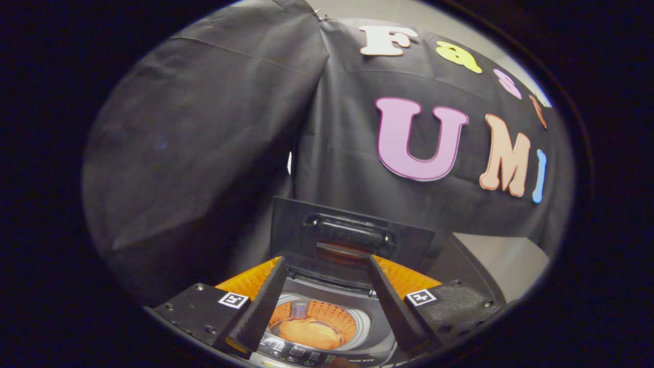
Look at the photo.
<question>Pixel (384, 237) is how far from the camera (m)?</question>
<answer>0.291 meters.</answer>
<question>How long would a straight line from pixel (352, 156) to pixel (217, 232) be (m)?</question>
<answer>0.487 meters.</answer>
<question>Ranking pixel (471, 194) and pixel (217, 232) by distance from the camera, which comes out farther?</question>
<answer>Pixel (471, 194).</answer>
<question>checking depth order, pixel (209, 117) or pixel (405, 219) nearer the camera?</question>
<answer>Pixel (209, 117).</answer>
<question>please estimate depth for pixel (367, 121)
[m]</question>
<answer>0.525 meters.</answer>
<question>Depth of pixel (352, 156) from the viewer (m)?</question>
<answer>0.566 meters.</answer>
